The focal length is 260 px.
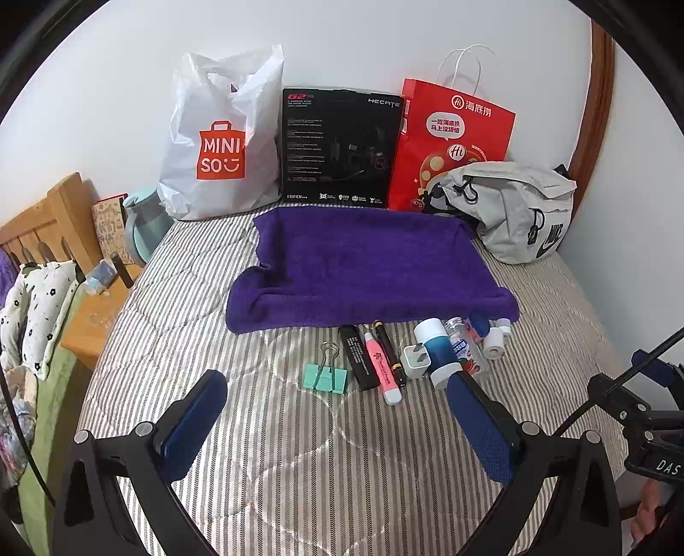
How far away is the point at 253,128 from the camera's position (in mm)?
341

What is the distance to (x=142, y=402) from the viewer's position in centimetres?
21.6

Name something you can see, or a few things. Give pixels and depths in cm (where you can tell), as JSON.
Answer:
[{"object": "teal kettle", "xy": [143, 226], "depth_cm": 43.2}, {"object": "pink highlighter", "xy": [383, 368], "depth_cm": 26.6}, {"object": "red paper bag", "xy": [449, 141], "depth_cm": 38.3}, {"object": "black headset box", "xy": [340, 147], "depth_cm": 41.9}, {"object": "wooden nightstand", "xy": [96, 316]}, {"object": "white plastic bag", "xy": [218, 141], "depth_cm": 33.4}]

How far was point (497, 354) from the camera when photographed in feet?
0.921

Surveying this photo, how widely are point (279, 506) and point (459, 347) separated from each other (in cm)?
24.7

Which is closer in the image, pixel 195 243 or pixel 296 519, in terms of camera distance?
pixel 296 519

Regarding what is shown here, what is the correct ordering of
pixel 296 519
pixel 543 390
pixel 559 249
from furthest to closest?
pixel 559 249, pixel 543 390, pixel 296 519

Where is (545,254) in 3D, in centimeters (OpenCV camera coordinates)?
(44.6, -9.1, 43.0)

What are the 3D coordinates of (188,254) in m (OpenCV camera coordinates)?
(-0.251, -0.070, 0.385)

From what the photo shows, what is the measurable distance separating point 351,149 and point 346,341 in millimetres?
343

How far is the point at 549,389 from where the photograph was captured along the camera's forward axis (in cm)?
25.3

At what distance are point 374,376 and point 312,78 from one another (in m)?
0.499

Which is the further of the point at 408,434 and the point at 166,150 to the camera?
the point at 166,150

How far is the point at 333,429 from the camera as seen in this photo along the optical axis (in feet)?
0.747

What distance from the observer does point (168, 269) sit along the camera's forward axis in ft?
1.177

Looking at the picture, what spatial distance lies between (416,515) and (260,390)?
0.656 ft

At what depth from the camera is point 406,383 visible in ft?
0.872

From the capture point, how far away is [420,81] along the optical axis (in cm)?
30.5
